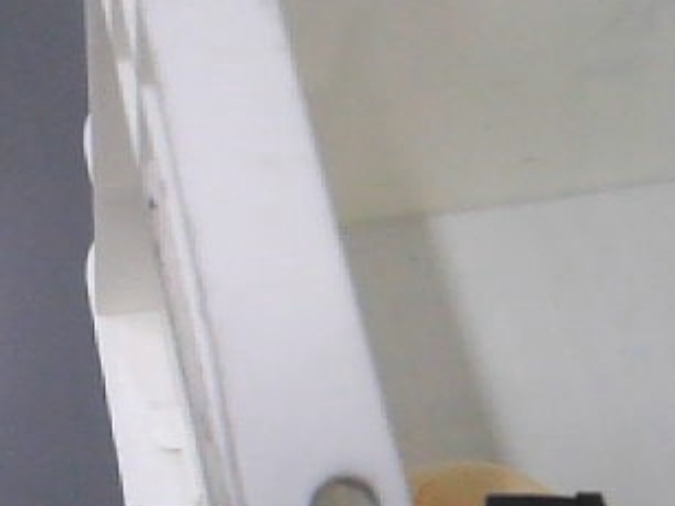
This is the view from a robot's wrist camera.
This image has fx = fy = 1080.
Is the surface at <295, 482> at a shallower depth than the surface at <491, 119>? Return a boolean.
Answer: true
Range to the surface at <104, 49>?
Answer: ~21.2 cm
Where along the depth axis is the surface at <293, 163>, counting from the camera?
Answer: ~10.3 cm
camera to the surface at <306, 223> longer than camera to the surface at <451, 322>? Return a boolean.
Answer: false
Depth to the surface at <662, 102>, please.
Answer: ~33.4 cm
